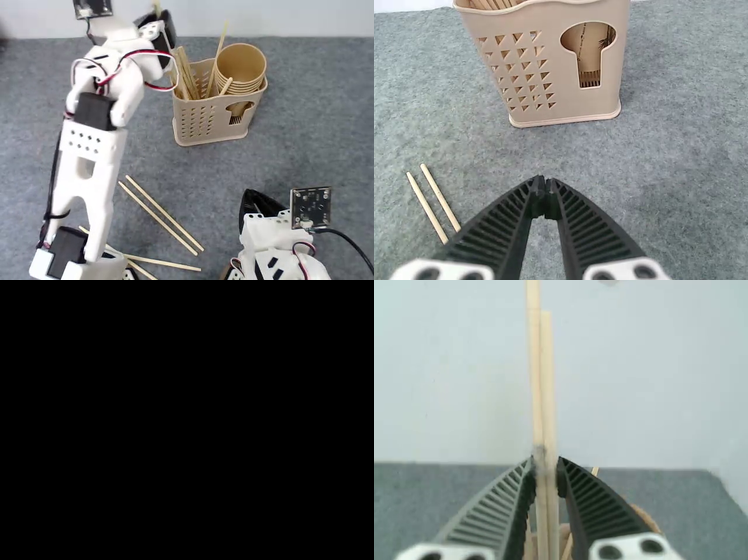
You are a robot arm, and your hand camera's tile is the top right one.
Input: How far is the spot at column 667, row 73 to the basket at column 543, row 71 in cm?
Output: 18.7
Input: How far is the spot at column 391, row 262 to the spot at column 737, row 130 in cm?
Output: 39.2
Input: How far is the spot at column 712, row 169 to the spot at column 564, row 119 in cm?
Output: 17.2
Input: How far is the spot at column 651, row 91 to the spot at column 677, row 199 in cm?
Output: 14.8
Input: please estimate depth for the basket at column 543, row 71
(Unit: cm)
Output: 26.4
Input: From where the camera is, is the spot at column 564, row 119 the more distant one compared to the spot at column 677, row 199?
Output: Yes
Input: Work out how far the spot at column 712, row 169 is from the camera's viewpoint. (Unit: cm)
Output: 27.6
